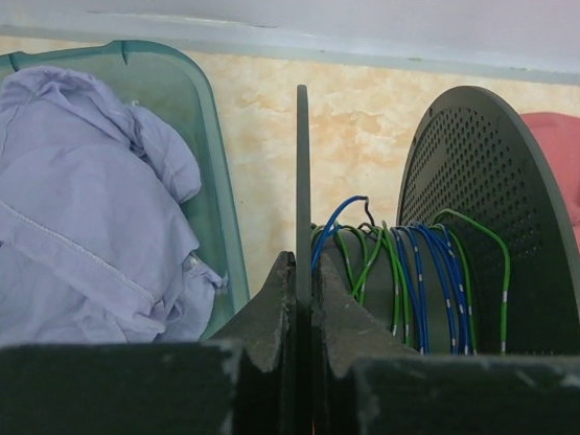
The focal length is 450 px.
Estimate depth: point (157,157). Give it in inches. 17.5 inches
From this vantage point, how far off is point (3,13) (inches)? 21.3 inches
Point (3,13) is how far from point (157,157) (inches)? 11.8 inches
